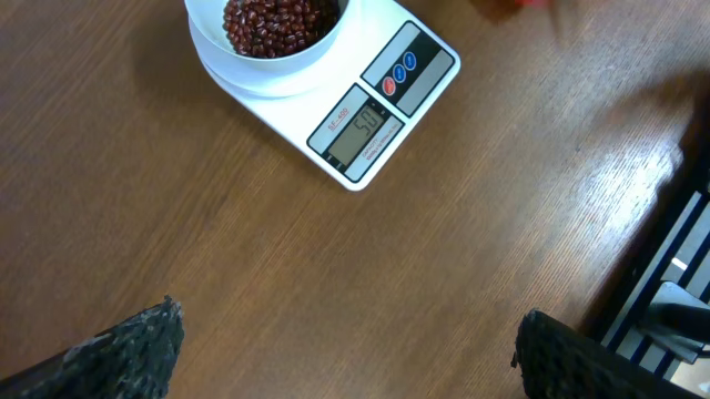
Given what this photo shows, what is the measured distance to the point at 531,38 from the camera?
13.10 inches

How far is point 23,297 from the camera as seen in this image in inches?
12.22

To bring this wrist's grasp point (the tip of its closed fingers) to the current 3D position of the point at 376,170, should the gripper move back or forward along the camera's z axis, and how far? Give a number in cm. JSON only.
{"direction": "forward", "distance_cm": 21.0}

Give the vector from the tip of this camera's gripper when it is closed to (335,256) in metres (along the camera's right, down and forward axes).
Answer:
(-0.017, 0.015, 0.217)

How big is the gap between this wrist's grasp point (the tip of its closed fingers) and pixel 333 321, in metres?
0.224

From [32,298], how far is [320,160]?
278 mm

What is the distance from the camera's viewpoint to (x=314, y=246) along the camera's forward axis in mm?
314

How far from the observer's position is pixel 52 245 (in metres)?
0.315

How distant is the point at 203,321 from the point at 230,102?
0.641 feet

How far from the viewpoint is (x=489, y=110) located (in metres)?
0.326

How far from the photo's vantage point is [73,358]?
0.063 metres

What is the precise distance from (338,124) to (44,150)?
0.270m

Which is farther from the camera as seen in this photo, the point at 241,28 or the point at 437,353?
the point at 437,353

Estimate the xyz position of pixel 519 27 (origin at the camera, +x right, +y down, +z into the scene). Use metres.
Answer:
(0.153, -0.162, 0.334)

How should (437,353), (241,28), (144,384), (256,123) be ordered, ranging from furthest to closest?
(256,123) > (437,353) > (241,28) > (144,384)

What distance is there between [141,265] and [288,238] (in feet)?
0.430

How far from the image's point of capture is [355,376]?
30.2 centimetres

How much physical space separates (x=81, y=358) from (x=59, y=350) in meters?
0.333

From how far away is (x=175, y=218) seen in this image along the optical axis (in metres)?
0.317

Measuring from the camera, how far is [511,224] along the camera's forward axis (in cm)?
31.5

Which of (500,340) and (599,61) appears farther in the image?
(599,61)

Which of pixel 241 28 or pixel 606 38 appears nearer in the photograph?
pixel 241 28

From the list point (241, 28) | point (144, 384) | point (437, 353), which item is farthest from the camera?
point (437, 353)

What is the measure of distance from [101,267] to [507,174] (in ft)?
1.204

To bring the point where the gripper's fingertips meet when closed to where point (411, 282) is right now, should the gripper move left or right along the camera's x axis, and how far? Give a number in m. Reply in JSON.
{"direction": "right", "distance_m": 0.048}

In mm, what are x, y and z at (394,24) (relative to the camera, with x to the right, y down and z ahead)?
(33, -152, 310)

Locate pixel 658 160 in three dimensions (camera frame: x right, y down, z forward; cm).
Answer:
(27.2, -3.6, 32.0)
